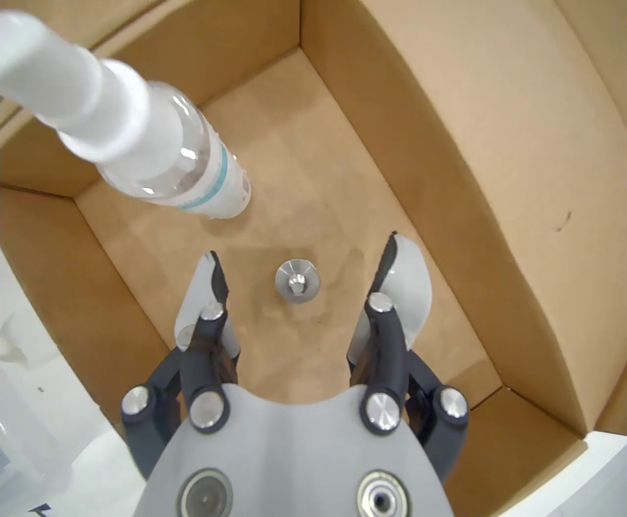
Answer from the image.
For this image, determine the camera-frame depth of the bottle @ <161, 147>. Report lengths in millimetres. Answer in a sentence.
The bottle @ <161, 147> is at a depth of 67 millimeters.
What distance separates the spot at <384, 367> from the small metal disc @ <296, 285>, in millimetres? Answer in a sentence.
A string stretched from the spot at <384, 367> to the small metal disc @ <296, 285> would measure 65 millimeters.
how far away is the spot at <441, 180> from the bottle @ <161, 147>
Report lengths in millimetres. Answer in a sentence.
The bottle @ <161, 147> and the spot at <441, 180> sit about 127 millimeters from each other.
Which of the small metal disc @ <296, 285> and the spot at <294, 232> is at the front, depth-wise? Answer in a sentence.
Between the spot at <294, 232> and the small metal disc @ <296, 285>, the nearer to the camera turns out to be the small metal disc @ <296, 285>.
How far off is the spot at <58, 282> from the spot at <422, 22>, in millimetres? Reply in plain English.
Straight-line distance, the spot at <422, 22> to the spot at <58, 282>: 239 millimeters.
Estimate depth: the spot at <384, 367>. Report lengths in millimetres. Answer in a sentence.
The distance from the camera to the spot at <384, 367> is 67 millimeters.
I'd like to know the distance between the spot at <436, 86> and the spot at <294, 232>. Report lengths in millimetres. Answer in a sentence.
As the crow flies, the spot at <436, 86> to the spot at <294, 232> is 116 millimeters.
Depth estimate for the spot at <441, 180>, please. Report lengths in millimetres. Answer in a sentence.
The camera sees the spot at <441, 180> at a depth of 122 millimeters.
